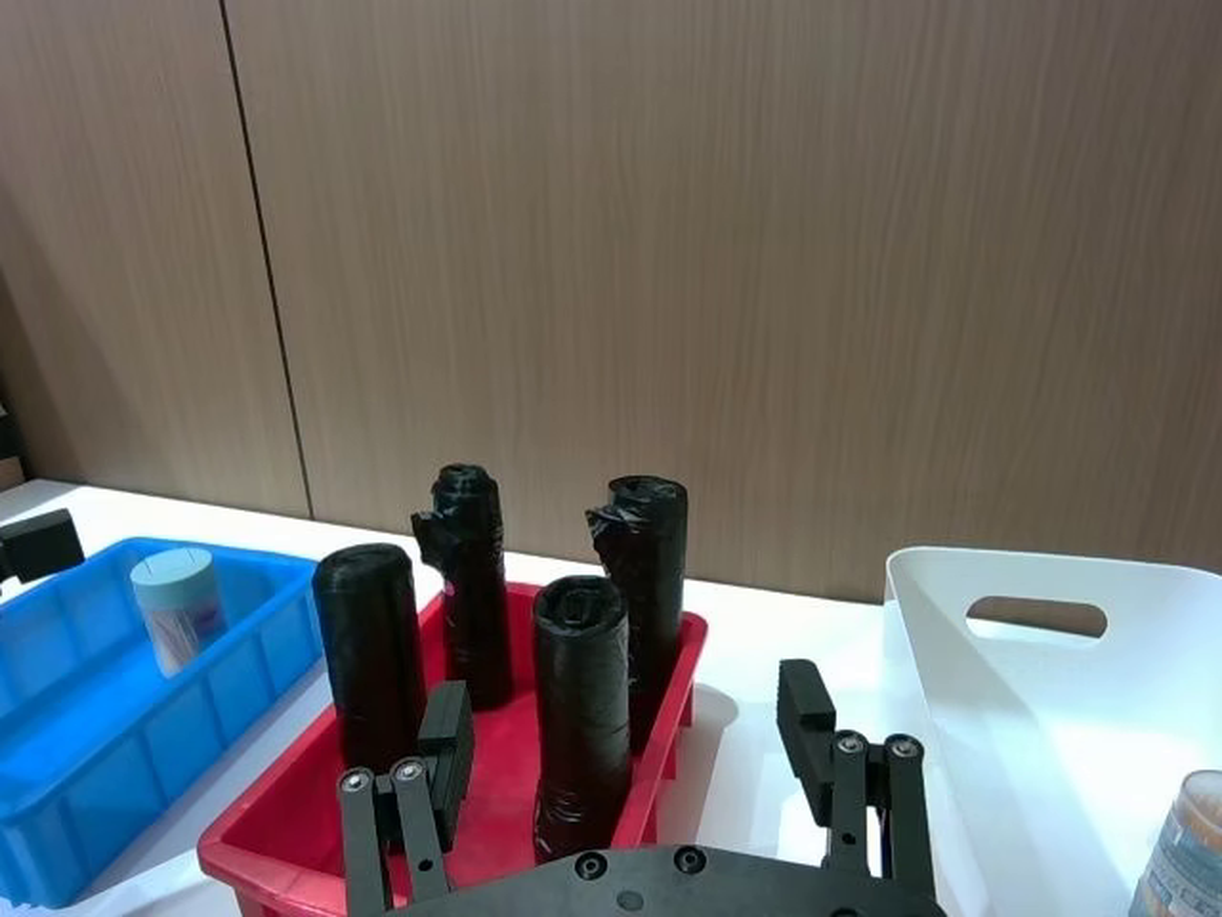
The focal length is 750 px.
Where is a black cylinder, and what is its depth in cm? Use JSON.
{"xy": [579, 610], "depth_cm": 31.6}
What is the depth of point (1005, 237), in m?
0.493
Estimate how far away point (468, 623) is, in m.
0.470
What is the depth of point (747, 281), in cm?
55.5
